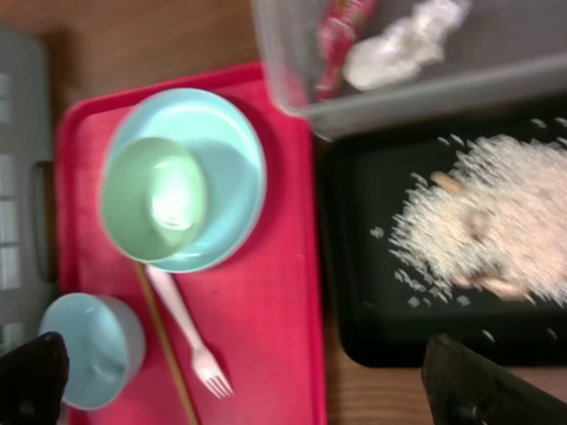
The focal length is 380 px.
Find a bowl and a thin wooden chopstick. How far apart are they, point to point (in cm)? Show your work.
Bowl: at (155, 181), depth ≈ 41.1 cm
Thin wooden chopstick: at (149, 295), depth ≈ 41.2 cm
Gap across the image ≈ 12.3 cm
Depth gap = 41.2 − 41.1 = 0.1 cm
Distance = √(gap across the image² + depth gap²) = √(12.3² + 0.1²) = 12.3 cm
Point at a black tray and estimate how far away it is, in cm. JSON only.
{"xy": [370, 163], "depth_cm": 33.5}
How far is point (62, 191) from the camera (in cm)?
45.1
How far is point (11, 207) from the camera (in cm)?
42.3
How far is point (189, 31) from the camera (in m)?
0.408
